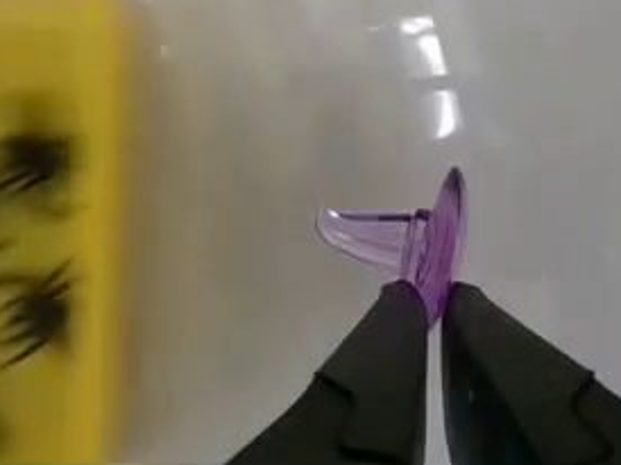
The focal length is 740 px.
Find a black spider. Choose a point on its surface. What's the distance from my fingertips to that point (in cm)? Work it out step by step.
Where the fingertips would meet: pixel (435, 317), depth ≈ 11.0 cm
Black spider: pixel (35, 309), depth ≈ 19.1 cm
Ahead = object depth − fingertip depth = 19.1 − 11.0 = 8.1 cm
Right of the fingertips ≈ -9.7 cm
Down from the fingertips ≈ 1.2 cm
Total distance = √(ahead² + right² + down²) = √(8.1² + (-9.7)² + 1.2²) = 12.7 cm
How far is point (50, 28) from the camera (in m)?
0.185
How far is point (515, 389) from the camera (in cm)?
7.3
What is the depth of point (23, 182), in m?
0.188
